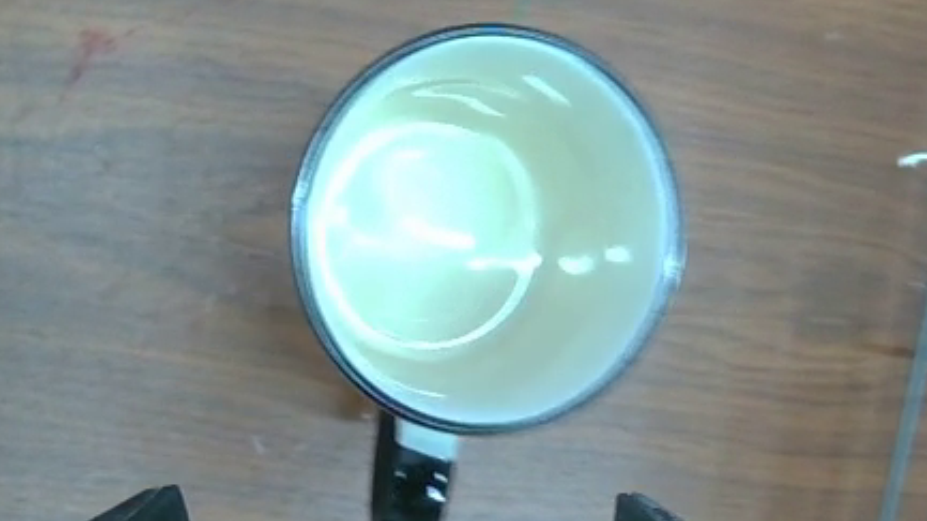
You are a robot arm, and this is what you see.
> The mug width? Measure in centimetres. Reply in plain English.
About 8.6 cm across.
> Need depth of the mug from the camera. Measure in centimetres. Reply in plain English.
That's 26.2 cm.
